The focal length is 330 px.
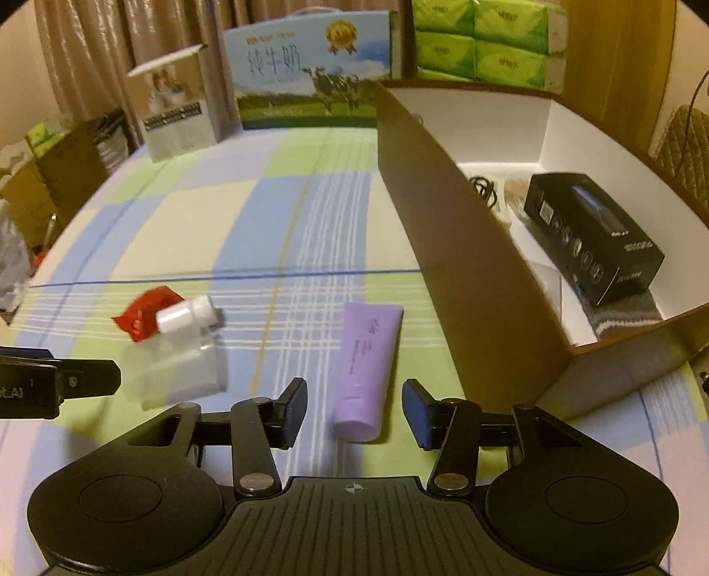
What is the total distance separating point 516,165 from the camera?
38.9cm

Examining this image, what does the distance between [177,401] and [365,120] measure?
474 mm

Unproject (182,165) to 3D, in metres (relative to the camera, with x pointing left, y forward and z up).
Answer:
(0.281, 0.459, 0.233)

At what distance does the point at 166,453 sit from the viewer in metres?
0.061

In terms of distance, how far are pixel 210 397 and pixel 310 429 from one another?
0.251 ft

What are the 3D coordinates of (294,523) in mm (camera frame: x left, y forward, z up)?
(10, 47, -36)

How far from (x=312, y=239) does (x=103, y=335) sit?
229 millimetres

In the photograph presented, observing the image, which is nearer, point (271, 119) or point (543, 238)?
point (543, 238)

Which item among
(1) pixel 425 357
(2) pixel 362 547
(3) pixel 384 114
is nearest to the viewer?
(2) pixel 362 547

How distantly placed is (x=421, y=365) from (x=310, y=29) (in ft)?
1.589

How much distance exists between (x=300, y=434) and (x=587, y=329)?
0.234m

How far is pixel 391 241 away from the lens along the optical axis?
0.997 ft

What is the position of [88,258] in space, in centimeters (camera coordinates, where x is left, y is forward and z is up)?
(35.0, 33.1, 6.5)

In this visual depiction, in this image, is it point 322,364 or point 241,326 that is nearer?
point 322,364

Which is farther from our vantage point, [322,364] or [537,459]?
[322,364]

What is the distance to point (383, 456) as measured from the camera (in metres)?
0.183

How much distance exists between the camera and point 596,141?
0.267m

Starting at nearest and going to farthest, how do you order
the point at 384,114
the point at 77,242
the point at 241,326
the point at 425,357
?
the point at 425,357 → the point at 241,326 → the point at 384,114 → the point at 77,242

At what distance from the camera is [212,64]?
1.397ft

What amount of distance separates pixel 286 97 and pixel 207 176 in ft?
0.624

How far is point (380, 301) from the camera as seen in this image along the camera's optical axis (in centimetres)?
26.2

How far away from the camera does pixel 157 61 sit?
36.9 centimetres

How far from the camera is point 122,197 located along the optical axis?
418mm
